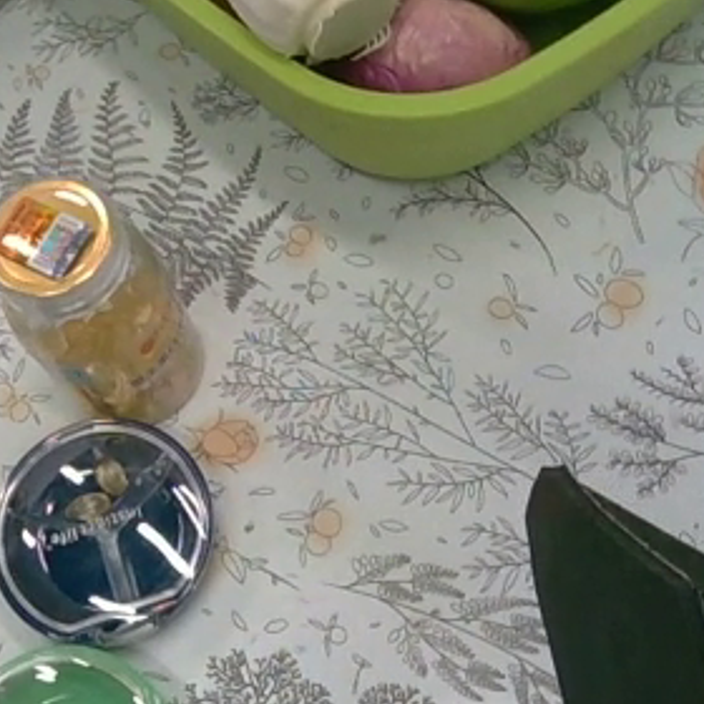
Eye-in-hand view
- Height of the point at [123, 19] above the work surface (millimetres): 0
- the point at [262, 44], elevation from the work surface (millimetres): 80
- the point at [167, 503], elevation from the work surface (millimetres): 18
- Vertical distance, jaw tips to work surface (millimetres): 179
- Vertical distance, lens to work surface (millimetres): 323
